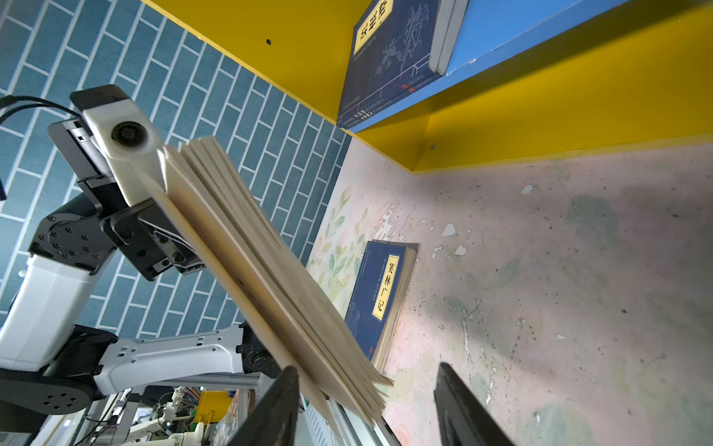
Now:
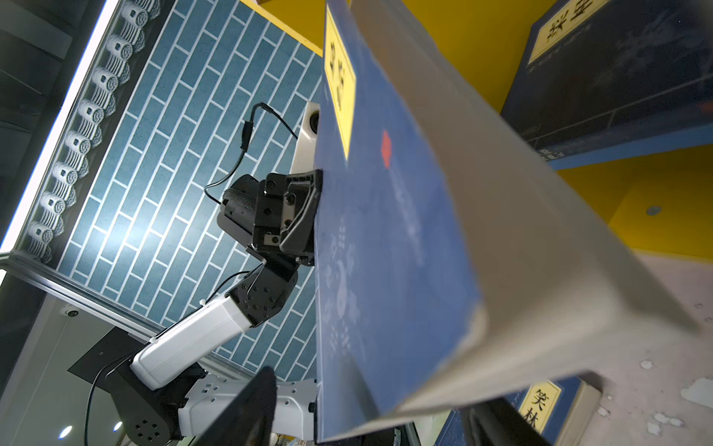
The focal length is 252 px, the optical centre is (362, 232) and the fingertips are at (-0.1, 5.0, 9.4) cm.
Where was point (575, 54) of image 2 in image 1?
[371, 53]
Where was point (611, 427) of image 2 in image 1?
[420, 265]
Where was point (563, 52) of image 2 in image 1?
[367, 51]
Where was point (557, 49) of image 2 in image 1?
[364, 47]
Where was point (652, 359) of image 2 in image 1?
[433, 224]
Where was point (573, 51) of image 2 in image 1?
[370, 51]
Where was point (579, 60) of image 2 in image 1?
[372, 57]
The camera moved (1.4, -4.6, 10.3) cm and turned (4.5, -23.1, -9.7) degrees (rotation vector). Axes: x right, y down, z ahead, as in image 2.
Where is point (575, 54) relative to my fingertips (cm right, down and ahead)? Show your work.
Match in image 1: (371, 53)
Lens distortion: small
Corrected for the turn = (371, 53) rotated by (-4.5, 23.1, 9.7) degrees = (509, 74)
Parallax in x = 509 − 575 = -66 px
Pixels from centre = 509 − 362 = 147 px
Depth = (focal length × move right − pixels from centre × move ahead) / parallax = (252 × 1.4 − 147 × 10.3) / (-66) = (352.8 − 1514.1) / (-66) = -1161.3 / (-66) = 17.6 cm
Right of the camera ≈ 14.9 cm
Down from the camera ≈ -11.7 cm
From the fingertips = (right, down, depth) − fingertips = (14.9, -11.7, 17.6) − (-0.1, 5.0, 9.4) = (15.0, -16.7, 8.2) cm
Between the fingers? no
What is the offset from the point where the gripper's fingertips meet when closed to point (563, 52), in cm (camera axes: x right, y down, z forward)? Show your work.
Match in image 1: (367, 51)
Lens distortion: small
Corrected for the turn = (367, 51) rotated by (-4.5, 23.1, 9.7) degrees = (504, 73)
Parallax in x = 504 − 563 = -59 px
Pixels from centre = 504 − 362 = 142 px
Depth = (focal length × move right − pixels from centre × move ahead) / parallax = (252 × 1.4 − 142 × 10.3) / (-59) = (352.8 − 1462.6) / (-59) = -1109.8 / (-59) = 18.8 cm
Right of the camera ≈ 15.0 cm
Down from the camera ≈ -12.7 cm
From the fingertips = (right, down, depth) − fingertips = (15.0, -12.7, 18.8) − (-0.1, 5.0, 9.4) = (15.1, -17.7, 9.4) cm
Between the fingers? no
